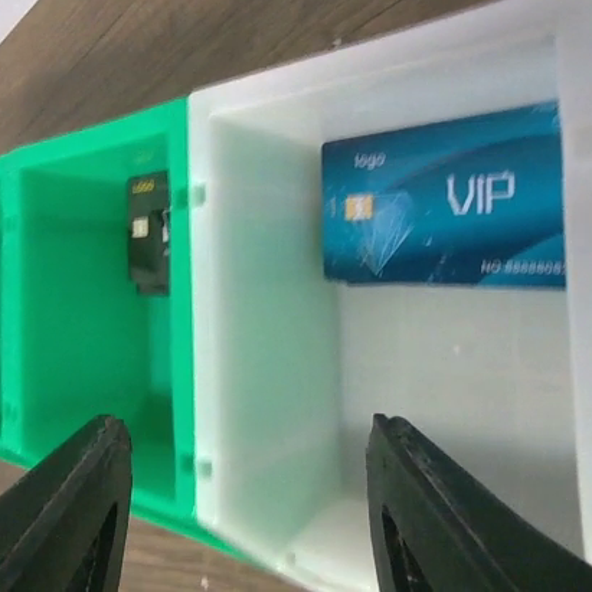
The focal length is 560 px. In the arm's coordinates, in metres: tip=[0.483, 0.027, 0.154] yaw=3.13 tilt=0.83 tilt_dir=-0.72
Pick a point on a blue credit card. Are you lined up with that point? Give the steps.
Blue credit card: at (453, 202)
Going straight down, the gripper lands at: (493, 362)
Error right in the image: about -0.004 m
Error up in the image: about 0.054 m
Image right, in the arm's axes = (cos(yaw), sin(yaw)) = (cos(3.13), sin(3.13)) = (-1.000, 0.012)
Image up, in the arm's axes = (-sin(yaw), cos(yaw)) = (-0.012, -1.000)
Move = error right * image right + error up * image up = -0.004 * (-1.000, 0.012) + 0.054 * (-0.012, -1.000) = (0.003, -0.054) m
Target = tip + move = (0.483, 0.027) + (0.003, -0.054) = (0.486, -0.027) m
Length of the move = sqrt(0.003^2 + (-0.054)^2) = 0.054 m
Lined up (within 0.02 m)? 0.054 >= 0.02, so no
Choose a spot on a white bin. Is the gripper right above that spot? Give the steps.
White bin: at (513, 376)
Going straight down, the gripper lands at: (493, 362)
Error right in the image: about 0.007 m
Error up in the image: about -0.005 m
Image right, in the arm's axes = (cos(yaw), sin(yaw)) = (cos(3.13), sin(3.13)) = (-1.000, 0.012)
Image up, in the arm's axes = (-sin(yaw), cos(yaw)) = (-0.012, -1.000)
Move = error right * image right + error up * image up = 0.007 * (-1.000, 0.012) + (-0.005) * (-0.012, -1.000) = (-0.007, 0.005) m
Target = tip + move = (0.483, 0.027) + (-0.007, 0.005) = (0.476, 0.032) m
Length of the move = sqrt((-0.007)^2 + 0.005^2) = 0.009 m
Lined up (within 0.02 m)? 0.009 < 0.02, so yes
